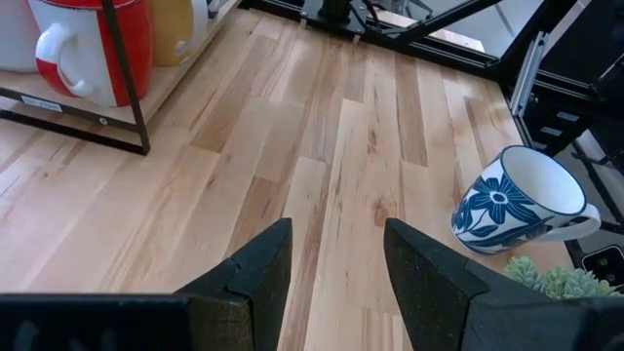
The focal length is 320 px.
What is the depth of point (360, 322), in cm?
28.4
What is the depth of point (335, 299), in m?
0.292
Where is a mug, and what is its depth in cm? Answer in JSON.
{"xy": [523, 199], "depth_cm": 28.1}
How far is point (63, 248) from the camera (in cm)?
26.6
